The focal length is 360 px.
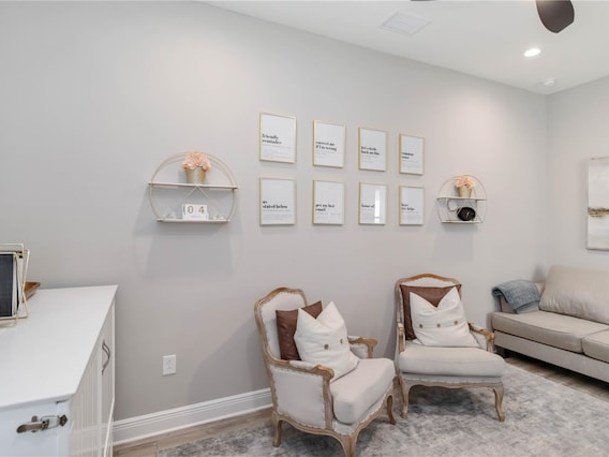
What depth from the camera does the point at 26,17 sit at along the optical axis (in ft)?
6.75

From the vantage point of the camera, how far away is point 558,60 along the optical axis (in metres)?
3.22

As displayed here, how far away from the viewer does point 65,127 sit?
7.02 ft

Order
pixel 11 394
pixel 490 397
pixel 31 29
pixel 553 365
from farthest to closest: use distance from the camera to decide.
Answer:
pixel 553 365 → pixel 490 397 → pixel 31 29 → pixel 11 394

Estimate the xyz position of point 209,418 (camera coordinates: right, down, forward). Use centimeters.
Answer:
(-65, 131, 247)

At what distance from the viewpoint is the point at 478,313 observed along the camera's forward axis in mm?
3637

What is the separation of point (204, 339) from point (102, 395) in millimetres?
940

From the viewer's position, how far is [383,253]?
3.12m

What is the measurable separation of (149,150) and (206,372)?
1.53 meters

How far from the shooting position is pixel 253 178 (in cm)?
260

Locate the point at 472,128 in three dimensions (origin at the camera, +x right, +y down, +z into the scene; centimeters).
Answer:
(171, -102, 358)

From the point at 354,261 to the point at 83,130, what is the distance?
2.11m

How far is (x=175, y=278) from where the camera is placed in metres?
2.39

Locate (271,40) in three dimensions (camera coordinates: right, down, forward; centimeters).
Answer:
(-24, -140, 266)

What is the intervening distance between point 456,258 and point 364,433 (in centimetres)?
195

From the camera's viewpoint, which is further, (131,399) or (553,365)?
(553,365)

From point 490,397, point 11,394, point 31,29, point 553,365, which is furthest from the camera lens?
point 553,365

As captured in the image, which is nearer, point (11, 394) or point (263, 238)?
point (11, 394)

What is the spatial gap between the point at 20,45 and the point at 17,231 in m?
1.04

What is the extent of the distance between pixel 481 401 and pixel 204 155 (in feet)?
8.99

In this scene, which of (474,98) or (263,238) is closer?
(263,238)

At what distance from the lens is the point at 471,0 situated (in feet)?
7.68

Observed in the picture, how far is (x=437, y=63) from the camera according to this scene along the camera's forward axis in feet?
10.9
